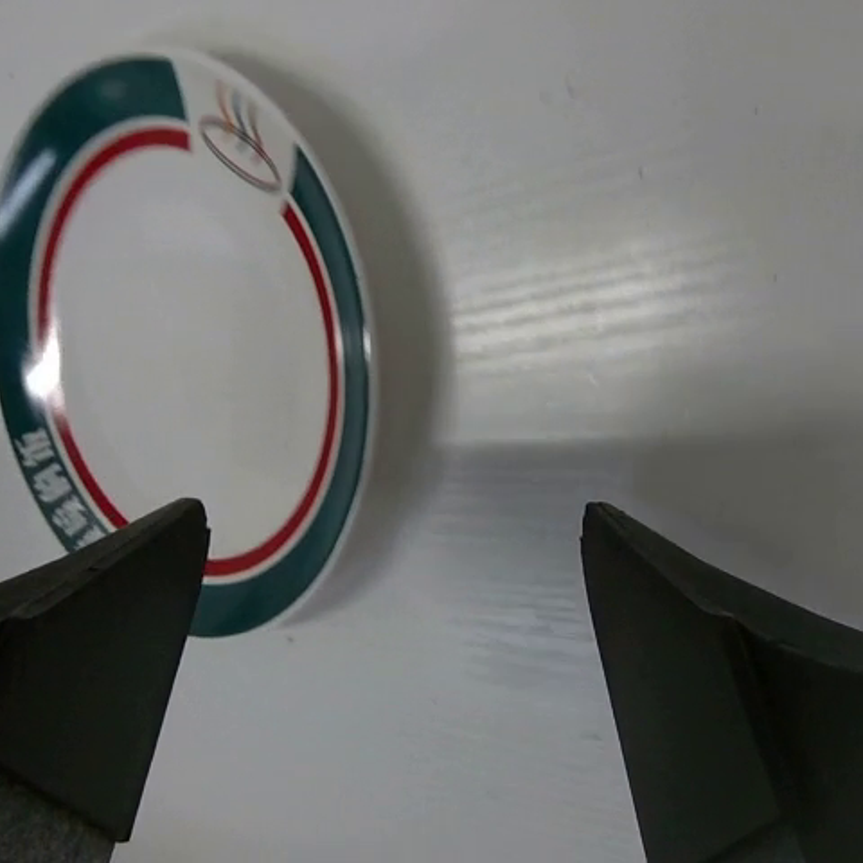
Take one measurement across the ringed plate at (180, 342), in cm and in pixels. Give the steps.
Physical size ≈ 17.4 cm
Opposite edges: (126, 54), (231, 636)
Size in pixels = √((231 − 126)² + (636 − 54)²) = 591 px
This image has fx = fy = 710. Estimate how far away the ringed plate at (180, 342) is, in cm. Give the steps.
Distance from the camera = focal length × physical size ÷ size in pixels = 710 × 17.4 ÷ 591 = 20.9 cm
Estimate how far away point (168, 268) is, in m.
0.22
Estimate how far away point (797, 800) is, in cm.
6.4
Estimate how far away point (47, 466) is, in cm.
26.2
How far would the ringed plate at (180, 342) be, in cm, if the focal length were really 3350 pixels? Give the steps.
Distance from the camera = focal length × physical size ÷ size in pixels = 3350 × 17.4 ÷ 591 = 98.6 cm
